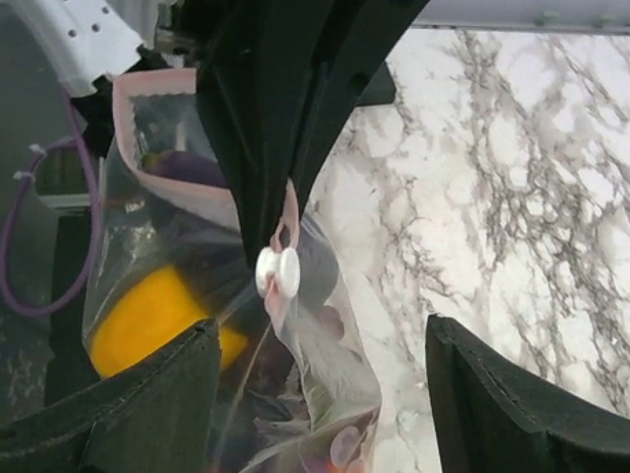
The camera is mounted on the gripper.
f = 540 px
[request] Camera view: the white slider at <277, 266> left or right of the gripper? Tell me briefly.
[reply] Going by the photo, left.
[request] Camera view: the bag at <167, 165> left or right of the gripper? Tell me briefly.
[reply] Going by the photo, left.
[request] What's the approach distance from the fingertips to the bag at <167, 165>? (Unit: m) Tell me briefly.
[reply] Approximately 0.121 meters.
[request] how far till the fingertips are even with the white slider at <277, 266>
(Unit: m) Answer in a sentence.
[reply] It's 0.042 meters.
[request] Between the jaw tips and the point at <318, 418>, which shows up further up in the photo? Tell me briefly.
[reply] In the photo, the jaw tips appear further up.
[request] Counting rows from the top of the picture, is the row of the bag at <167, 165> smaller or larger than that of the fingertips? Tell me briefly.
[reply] The row number is smaller for the bag at <167, 165>.
